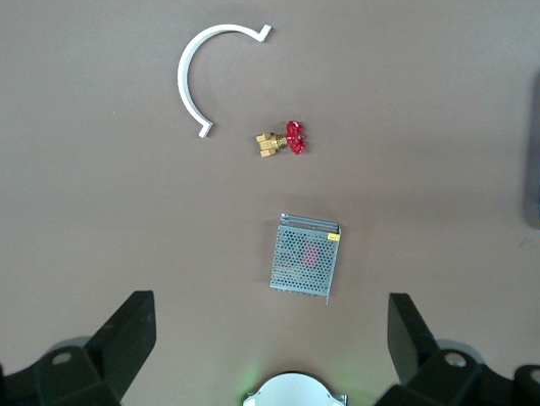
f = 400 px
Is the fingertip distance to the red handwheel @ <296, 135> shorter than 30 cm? Nope
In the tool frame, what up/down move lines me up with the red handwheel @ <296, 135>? 6.8 cm up
